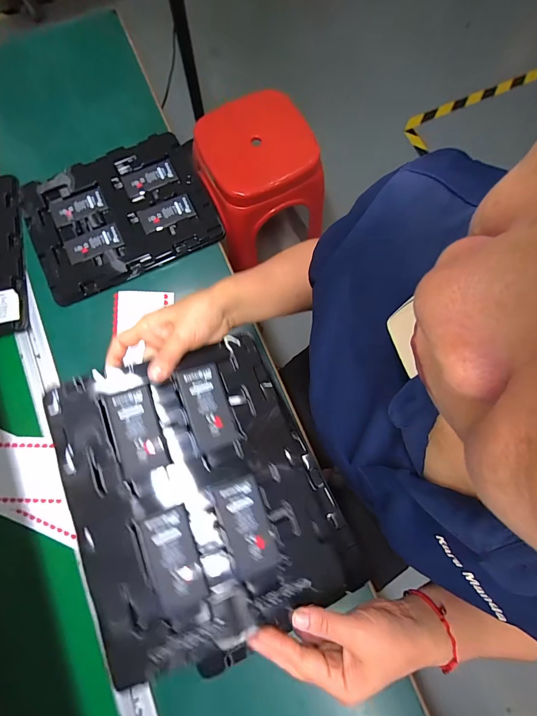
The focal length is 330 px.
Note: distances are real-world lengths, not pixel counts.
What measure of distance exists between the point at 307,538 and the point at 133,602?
16.7 cm

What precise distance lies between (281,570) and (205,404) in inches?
7.00

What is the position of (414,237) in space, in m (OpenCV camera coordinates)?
(0.100, -0.082, 0.228)

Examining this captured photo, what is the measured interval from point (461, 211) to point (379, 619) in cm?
32.8

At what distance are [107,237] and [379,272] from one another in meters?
0.452

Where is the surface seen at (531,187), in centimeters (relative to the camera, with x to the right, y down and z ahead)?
(6.7, -4.3, 8.5)

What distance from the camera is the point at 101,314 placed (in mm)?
518

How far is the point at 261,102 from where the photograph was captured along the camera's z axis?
33.36 inches

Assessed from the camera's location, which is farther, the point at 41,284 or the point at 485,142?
the point at 485,142

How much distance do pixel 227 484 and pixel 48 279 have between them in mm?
420

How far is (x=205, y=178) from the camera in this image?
35.81 inches

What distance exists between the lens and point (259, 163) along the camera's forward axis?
3.006 feet

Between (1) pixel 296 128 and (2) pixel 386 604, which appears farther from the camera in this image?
(1) pixel 296 128

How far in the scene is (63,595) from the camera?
458mm

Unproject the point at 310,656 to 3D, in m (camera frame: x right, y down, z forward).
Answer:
(0.037, 0.257, 0.288)

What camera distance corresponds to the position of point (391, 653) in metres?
0.276

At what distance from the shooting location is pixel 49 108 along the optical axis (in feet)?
2.155

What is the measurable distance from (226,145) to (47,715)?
1180 mm

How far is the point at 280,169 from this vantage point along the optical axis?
3.073 ft

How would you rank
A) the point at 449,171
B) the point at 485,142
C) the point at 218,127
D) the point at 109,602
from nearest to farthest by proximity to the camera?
the point at 449,171 → the point at 109,602 → the point at 218,127 → the point at 485,142

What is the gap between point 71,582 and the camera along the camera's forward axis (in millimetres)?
463

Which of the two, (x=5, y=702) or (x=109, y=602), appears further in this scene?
(x=5, y=702)

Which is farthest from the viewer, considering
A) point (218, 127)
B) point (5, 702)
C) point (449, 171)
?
point (218, 127)
